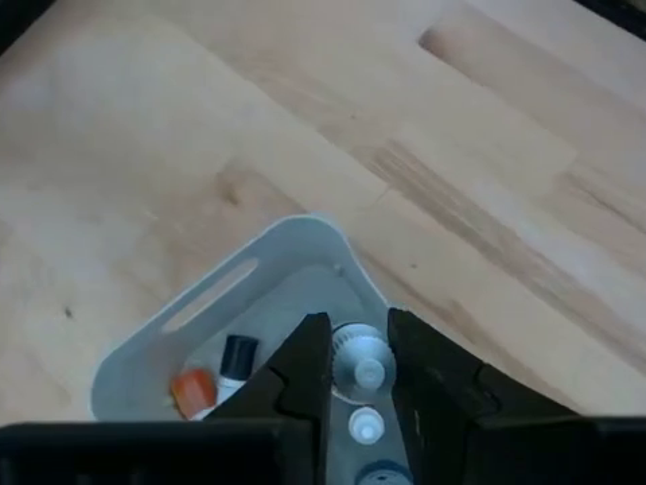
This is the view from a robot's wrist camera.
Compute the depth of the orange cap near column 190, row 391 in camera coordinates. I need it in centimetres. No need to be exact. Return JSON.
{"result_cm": 24}

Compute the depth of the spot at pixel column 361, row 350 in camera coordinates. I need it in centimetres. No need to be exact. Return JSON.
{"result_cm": 9}

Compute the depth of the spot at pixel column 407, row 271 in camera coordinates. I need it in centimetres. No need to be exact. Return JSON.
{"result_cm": 27}

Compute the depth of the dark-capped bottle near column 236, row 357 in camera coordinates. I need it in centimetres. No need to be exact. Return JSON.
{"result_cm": 25}

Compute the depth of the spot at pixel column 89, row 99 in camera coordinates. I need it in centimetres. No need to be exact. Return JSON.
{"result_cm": 32}

